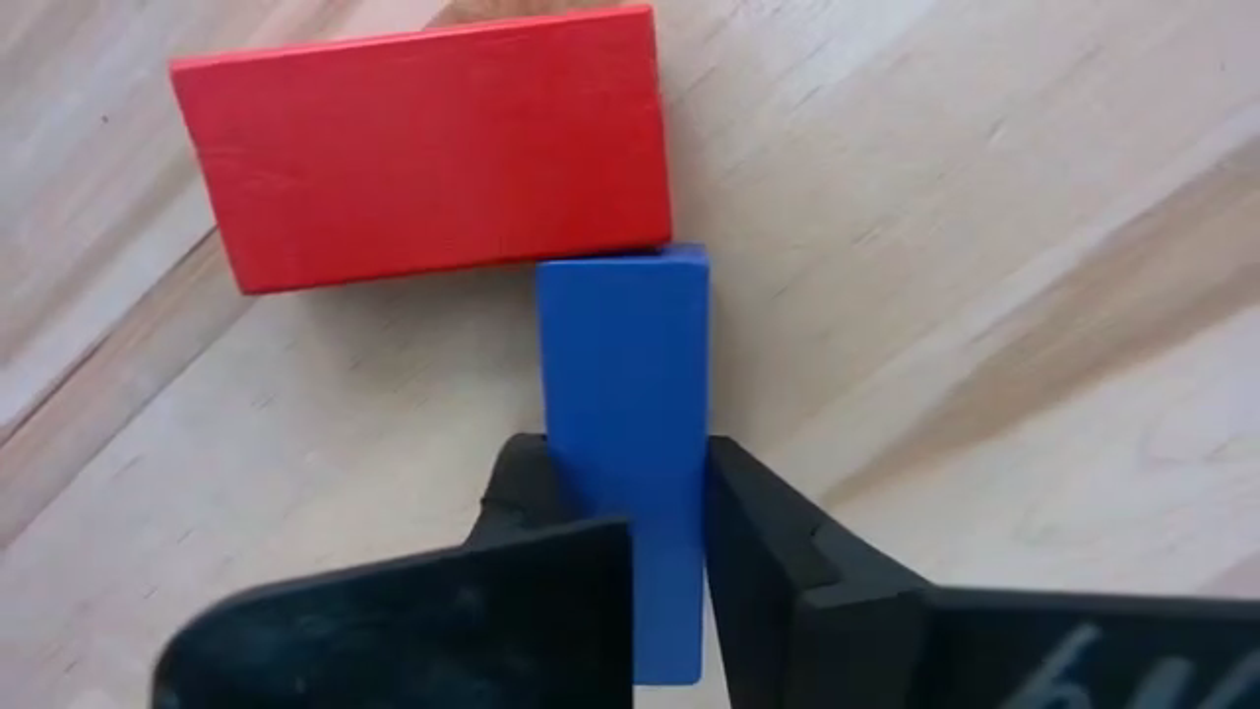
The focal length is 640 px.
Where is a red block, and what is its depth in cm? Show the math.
Position in the image: (440, 148)
Endpoints: (206, 177), (659, 124)
Span in the image = √((659 - 206)² + (177 - 124)²) = 456 px
Physical span ≈ 5.5 cm
Depth = focal length · physical span / span in the image = 640 · 5.5 / 456 = 7.7 cm
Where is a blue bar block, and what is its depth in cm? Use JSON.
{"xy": [623, 304], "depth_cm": 8.3}
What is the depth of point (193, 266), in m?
0.094
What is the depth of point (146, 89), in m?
0.087
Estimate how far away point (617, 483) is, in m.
0.091
